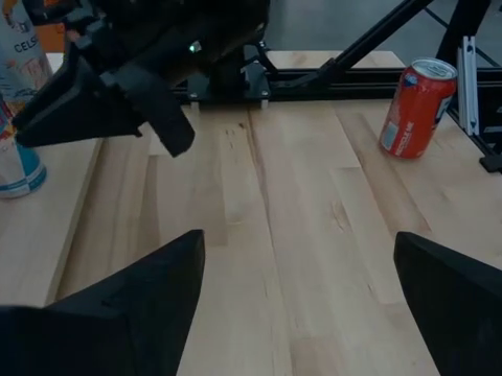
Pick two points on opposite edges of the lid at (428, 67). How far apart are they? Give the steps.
Real size: about 5.3 cm
Edges: (413, 62), (457, 76)
Apparent size = sqrt((457 - 413)^2 + (76 - 62)^2) = 46 px
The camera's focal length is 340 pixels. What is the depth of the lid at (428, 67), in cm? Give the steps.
Depth = focal length * real size / apparent size = 340 * 5.3 / 46 = 39.2 cm
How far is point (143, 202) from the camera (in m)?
0.386
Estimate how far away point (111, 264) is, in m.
0.328
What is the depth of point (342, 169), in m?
0.447
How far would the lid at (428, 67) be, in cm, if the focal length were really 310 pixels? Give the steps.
Depth = focal length * real size / apparent size = 310 * 5.3 / 46 = 35.7 cm
